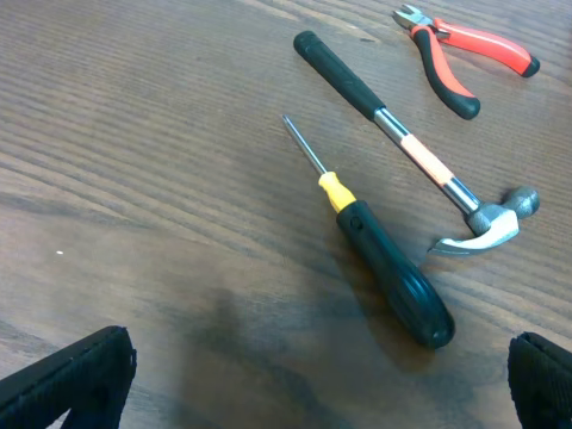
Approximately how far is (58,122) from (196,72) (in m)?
0.083

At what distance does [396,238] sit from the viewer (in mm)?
197

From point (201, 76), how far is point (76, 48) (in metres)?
0.083

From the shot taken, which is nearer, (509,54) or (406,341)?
(406,341)

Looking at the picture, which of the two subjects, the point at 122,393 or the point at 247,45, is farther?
the point at 247,45

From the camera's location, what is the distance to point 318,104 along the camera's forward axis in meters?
0.239

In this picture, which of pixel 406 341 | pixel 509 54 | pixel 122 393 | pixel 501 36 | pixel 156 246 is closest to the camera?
pixel 122 393

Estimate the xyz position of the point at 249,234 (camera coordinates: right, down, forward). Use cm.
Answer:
(-1.8, 1.0, 19.7)

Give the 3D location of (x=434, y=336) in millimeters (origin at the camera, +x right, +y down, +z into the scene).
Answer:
(64, 52, 160)

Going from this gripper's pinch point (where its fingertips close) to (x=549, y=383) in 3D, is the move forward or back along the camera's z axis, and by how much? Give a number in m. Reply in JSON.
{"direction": "back", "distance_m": 0.021}

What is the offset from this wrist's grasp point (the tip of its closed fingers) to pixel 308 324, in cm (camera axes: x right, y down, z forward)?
(0.2, 1.6, 8.1)

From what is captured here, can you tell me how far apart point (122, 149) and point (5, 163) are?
5.8 cm

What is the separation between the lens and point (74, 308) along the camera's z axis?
18.0cm

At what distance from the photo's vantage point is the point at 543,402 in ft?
0.251

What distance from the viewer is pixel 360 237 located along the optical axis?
184 mm

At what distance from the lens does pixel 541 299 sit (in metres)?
0.182

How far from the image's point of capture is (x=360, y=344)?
17.2 centimetres

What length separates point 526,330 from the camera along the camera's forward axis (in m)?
0.175

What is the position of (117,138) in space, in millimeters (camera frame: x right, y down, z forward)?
(-93, -42, 224)

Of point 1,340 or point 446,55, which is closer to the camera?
point 1,340

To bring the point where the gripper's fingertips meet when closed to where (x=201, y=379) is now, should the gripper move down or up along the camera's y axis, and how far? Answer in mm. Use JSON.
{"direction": "down", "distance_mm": 35}

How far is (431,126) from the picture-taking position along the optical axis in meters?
0.233

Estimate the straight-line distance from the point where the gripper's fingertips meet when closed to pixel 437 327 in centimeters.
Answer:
8.8

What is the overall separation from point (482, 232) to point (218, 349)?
0.461ft

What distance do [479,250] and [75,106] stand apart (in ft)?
0.782

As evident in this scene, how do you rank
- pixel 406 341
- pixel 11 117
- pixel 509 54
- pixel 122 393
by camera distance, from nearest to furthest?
pixel 122 393
pixel 406 341
pixel 11 117
pixel 509 54

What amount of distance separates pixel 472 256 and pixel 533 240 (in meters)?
0.038
